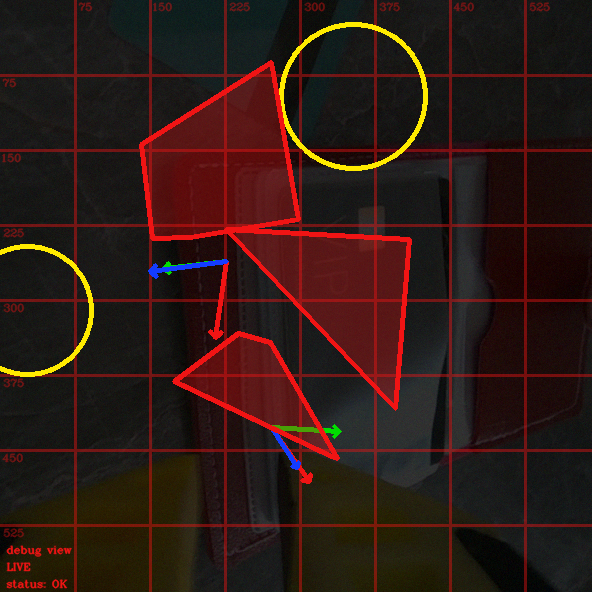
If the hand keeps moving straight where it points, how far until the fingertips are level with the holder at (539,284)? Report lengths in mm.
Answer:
82 mm.
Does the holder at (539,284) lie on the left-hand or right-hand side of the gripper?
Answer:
Right.
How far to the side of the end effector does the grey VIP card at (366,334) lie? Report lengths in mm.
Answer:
33 mm right.
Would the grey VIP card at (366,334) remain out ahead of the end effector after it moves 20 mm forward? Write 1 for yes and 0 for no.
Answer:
1
